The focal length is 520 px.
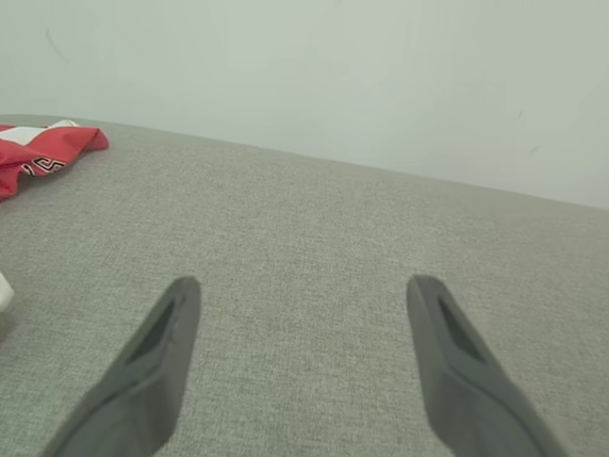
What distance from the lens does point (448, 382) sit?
7.9 centimetres

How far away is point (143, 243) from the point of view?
0.294 metres

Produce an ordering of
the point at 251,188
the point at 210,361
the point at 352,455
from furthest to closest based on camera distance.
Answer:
the point at 251,188 → the point at 210,361 → the point at 352,455

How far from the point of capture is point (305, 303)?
10.54 inches

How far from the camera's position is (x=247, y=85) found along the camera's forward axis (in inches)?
24.52

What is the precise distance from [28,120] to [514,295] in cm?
45.0

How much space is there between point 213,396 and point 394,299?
117mm

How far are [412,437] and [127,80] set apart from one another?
0.559 metres

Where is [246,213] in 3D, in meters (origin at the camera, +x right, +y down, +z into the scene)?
(-0.039, -0.010, 0.342)

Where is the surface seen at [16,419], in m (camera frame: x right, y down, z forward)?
(-0.113, 0.074, 0.190)

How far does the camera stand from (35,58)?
618 millimetres

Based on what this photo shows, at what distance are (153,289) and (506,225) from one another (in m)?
0.270

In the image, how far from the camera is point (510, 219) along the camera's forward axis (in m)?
0.405

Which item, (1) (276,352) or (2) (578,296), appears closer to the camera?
(1) (276,352)

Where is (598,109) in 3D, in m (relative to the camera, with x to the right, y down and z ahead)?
(0.346, -0.140, 0.616)

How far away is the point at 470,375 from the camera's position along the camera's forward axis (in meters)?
0.078

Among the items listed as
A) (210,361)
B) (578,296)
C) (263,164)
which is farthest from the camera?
(263,164)

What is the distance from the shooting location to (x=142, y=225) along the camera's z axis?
312mm

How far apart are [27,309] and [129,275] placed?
5.2cm

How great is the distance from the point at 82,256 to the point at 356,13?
43.4 cm

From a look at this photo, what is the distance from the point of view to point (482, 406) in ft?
0.238

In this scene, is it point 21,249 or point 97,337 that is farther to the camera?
point 21,249

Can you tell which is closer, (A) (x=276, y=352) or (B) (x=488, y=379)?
(B) (x=488, y=379)
